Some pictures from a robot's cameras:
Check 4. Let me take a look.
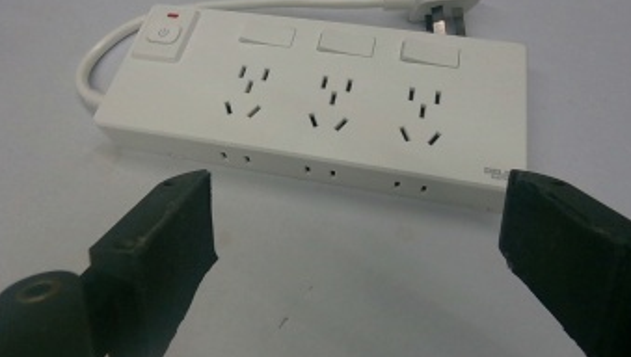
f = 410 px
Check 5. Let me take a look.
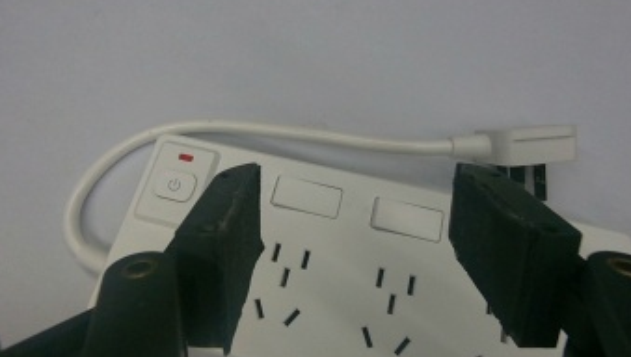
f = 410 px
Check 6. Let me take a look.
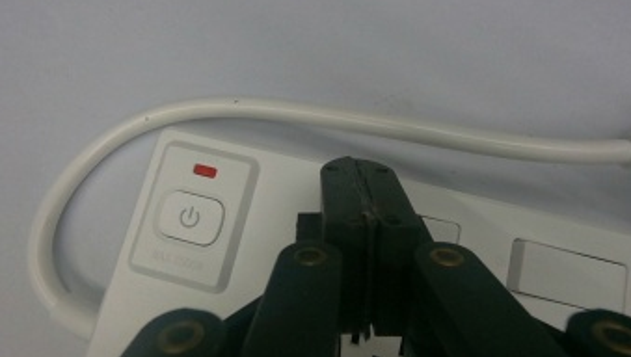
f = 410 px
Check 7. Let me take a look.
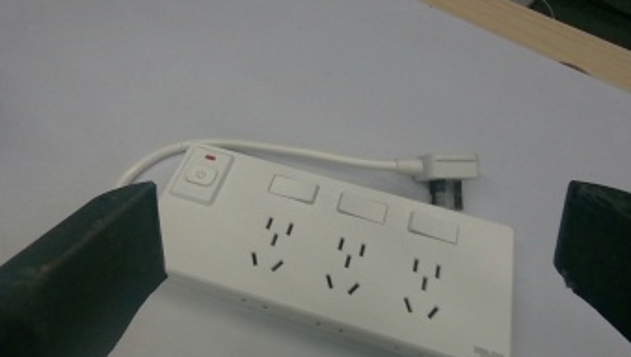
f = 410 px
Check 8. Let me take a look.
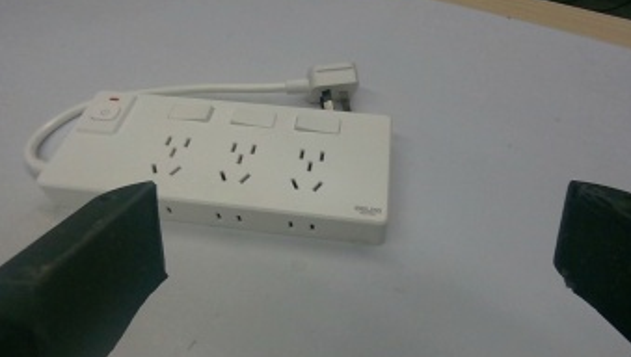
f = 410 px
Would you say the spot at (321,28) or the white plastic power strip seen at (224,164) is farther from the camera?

The spot at (321,28).

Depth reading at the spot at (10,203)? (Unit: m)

Roughly 0.265 m.

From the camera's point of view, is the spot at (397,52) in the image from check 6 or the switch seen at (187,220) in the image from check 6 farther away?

The spot at (397,52) in the image from check 6.

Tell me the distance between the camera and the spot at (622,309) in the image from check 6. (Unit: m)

Roughly 0.100 m.

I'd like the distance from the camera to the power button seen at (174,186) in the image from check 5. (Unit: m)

Roughly 0.181 m.

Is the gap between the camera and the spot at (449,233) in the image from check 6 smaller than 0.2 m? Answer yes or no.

Yes.

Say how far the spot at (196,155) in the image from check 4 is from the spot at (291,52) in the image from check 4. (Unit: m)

Roughly 0.074 m.

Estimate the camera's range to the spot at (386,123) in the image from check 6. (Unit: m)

Roughly 0.120 m.

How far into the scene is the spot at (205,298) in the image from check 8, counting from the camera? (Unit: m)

Roughly 0.226 m.

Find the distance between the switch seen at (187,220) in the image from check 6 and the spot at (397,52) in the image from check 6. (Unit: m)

Roughly 0.093 m.

